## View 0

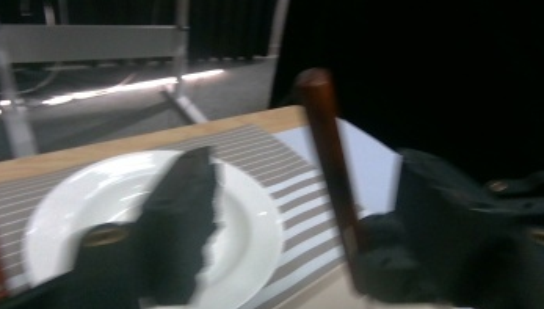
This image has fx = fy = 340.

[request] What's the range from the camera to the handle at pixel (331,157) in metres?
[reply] 0.113
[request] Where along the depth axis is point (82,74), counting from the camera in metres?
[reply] 1.922
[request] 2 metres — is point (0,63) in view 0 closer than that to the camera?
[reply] Yep.
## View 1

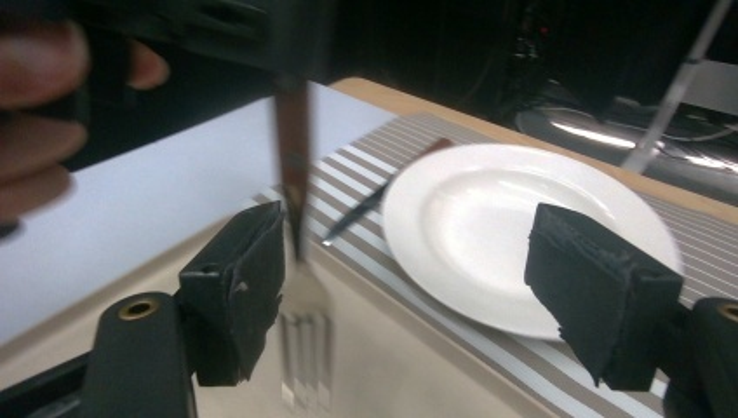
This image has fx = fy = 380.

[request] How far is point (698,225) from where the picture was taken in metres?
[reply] 0.338
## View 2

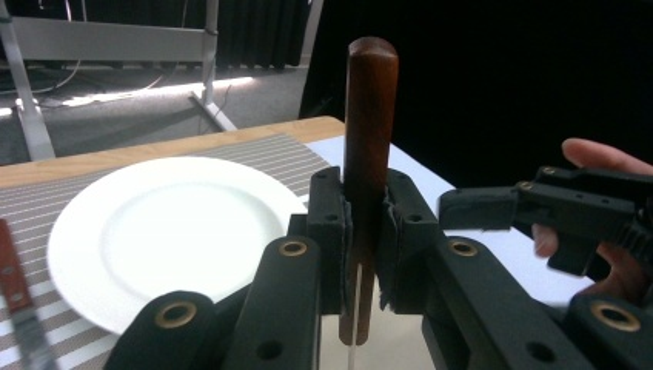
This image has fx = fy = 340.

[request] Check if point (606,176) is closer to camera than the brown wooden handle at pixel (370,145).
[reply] Nope.
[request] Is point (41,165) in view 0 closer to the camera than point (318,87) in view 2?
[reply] Yep.
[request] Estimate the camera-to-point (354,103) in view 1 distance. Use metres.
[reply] 0.534
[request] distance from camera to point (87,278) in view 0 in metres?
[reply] 0.055
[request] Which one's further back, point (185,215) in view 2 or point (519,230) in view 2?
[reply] point (519,230) in view 2
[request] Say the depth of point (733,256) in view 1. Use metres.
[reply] 0.304
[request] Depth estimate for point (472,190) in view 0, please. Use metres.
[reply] 0.080
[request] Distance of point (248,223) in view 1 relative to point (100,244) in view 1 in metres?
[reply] 0.329
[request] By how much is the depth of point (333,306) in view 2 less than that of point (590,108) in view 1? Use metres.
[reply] 1.492
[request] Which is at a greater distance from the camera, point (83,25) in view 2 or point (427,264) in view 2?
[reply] point (83,25) in view 2
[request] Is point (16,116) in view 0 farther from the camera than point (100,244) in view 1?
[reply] Yep.
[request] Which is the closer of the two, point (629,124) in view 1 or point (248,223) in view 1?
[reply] point (248,223) in view 1
